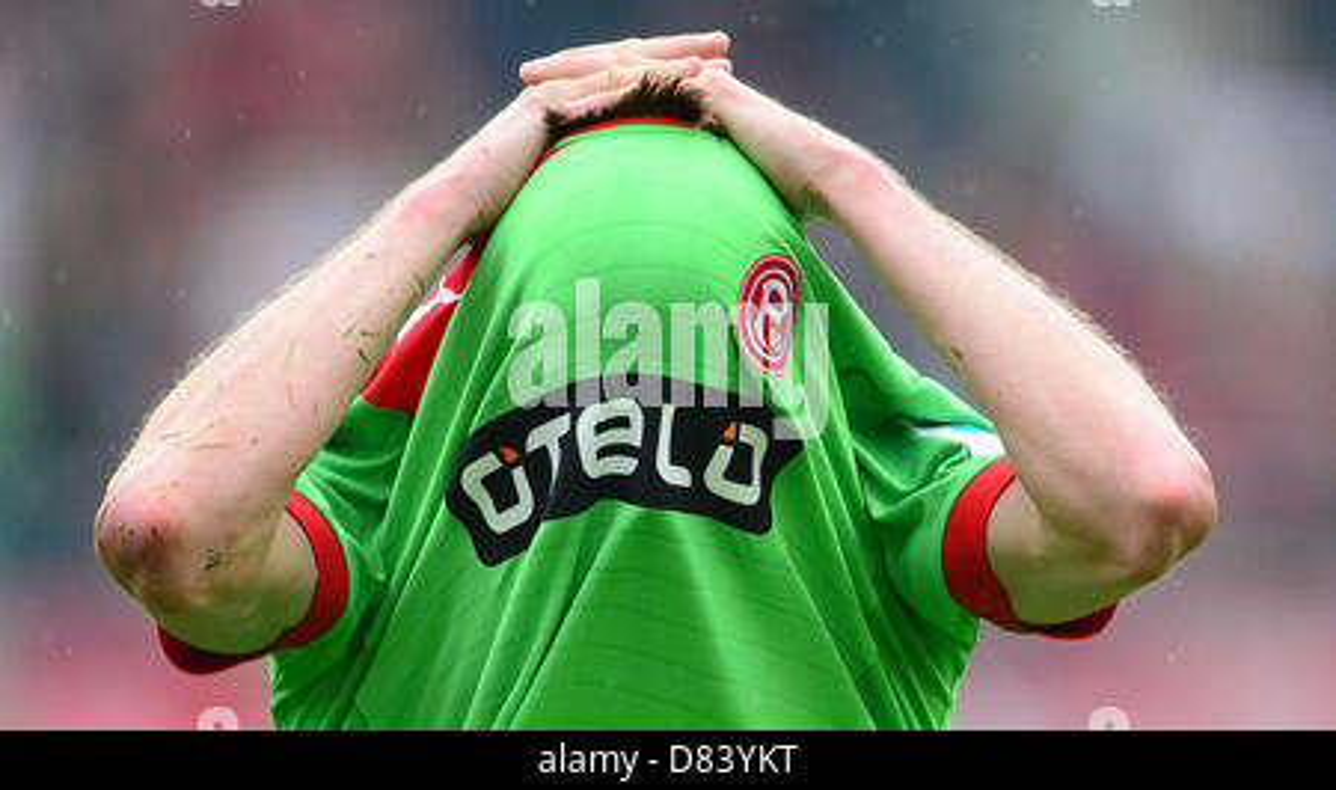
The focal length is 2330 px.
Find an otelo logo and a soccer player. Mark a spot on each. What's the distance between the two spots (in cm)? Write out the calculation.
Otelo logo: at (619, 461), depth ~ 140.1 cm
Soccer player: at (648, 435), depth ~ 140.3 cm
Gap across the image ~ 2.4 cm
Depth gap = 140.3 - 140.1 = 0.2 cm
Total distance = sqrt(gap across the image**2 + depth gap**2) = sqrt(2.4**2 + 0.2**2) = 2.4 cm
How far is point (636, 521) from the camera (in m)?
1.38
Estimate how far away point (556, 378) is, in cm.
142.8
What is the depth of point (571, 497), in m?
1.40
